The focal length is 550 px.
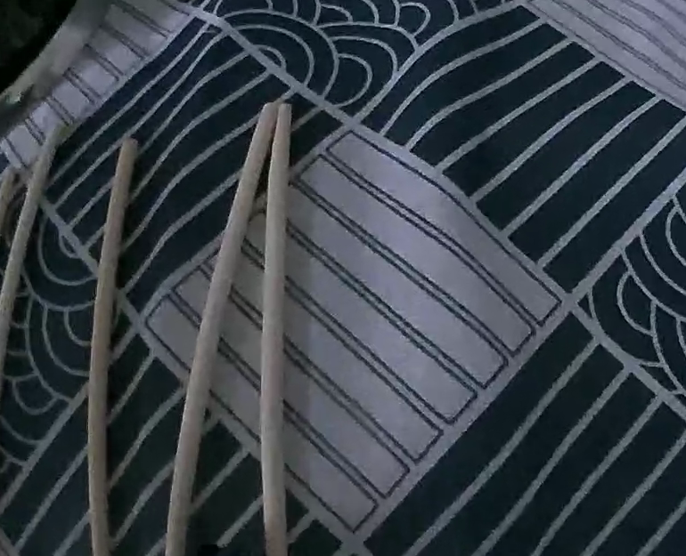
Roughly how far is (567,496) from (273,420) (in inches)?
2.69

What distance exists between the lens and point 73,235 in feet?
0.48

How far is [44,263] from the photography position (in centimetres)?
14.5

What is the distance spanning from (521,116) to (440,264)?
4.9 centimetres

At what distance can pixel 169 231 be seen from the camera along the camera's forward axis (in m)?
0.14

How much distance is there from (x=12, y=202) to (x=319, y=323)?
114 mm

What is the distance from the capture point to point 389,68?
0.489 feet

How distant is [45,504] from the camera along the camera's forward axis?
122 millimetres

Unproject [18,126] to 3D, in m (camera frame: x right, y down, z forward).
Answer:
(-0.118, -0.060, 0.167)

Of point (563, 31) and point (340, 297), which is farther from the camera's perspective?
point (563, 31)

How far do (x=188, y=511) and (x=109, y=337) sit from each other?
49mm

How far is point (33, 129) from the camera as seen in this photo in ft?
0.54

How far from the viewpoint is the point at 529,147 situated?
0.14 m

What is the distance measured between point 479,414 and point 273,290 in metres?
0.06

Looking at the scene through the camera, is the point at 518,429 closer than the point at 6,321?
Yes

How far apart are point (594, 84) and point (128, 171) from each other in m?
0.13

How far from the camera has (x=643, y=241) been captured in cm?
12.3

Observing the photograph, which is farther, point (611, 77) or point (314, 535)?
point (611, 77)

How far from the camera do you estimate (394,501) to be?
111 mm

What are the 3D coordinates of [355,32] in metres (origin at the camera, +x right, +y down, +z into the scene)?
(0.001, -0.075, 0.156)

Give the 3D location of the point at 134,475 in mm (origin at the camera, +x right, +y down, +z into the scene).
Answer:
(-53, 45, 121)
